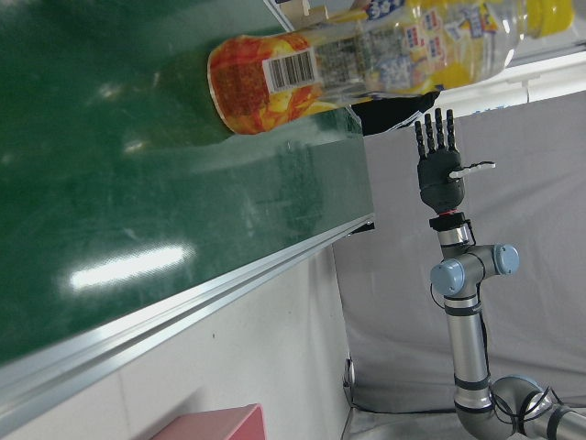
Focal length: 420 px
Operator: What's the depth of the spot at pixel (x=473, y=215) in this frame?
A: 0.79 meters
B: 0.45 meters
C: 1.40 meters
D: 0.25 meters
Robot: C
Operator: Is the spot at pixel (x=90, y=393) or is the spot at pixel (x=378, y=158) the farther one from the camera?
A: the spot at pixel (x=90, y=393)
B: the spot at pixel (x=378, y=158)
Robot: B
Operator: Need the farther of the spot at pixel (x=414, y=302) and the spot at pixel (x=5, y=112) from the camera.
A: the spot at pixel (x=5, y=112)
B: the spot at pixel (x=414, y=302)
Robot: B
Operator: Find the distance between the spot at pixel (x=488, y=155) and the camera.
A: 2.02 meters
B: 1.37 meters
Robot: B
Operator: How far is the spot at pixel (x=378, y=158) from the spot at pixel (x=5, y=112)?
A: 1.40 meters
B: 0.55 meters
C: 0.88 meters
Robot: A
